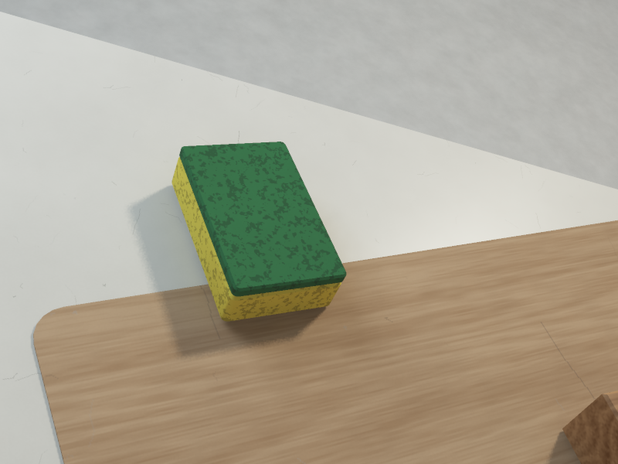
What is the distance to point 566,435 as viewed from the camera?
397 millimetres

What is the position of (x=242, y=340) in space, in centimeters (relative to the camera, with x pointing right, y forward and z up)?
(-3.0, 37.6, -4.9)

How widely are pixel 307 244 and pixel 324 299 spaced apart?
0.03 meters

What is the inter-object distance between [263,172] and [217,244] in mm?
54

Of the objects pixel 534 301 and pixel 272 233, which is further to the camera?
pixel 534 301

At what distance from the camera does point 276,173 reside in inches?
16.27

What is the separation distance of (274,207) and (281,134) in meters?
0.09

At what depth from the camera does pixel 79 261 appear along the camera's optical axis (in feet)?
1.24

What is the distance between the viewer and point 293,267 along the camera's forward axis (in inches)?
14.87

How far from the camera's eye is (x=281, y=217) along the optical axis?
39.5 cm

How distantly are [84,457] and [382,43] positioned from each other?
161.0 cm

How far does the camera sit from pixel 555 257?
480mm

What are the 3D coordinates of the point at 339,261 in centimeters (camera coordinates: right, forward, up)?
(1.4, 38.9, -1.3)

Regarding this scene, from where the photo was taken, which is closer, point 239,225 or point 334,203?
point 239,225

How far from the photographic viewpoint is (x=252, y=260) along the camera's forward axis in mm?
373

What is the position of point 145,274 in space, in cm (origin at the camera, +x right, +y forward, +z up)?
(-7.5, 38.4, -1.9)

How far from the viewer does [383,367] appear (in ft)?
1.28

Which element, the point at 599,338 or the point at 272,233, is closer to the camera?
the point at 272,233

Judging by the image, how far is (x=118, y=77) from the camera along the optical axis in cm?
46.3

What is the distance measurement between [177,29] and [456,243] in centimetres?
128.7

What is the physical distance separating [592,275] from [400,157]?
0.13 meters
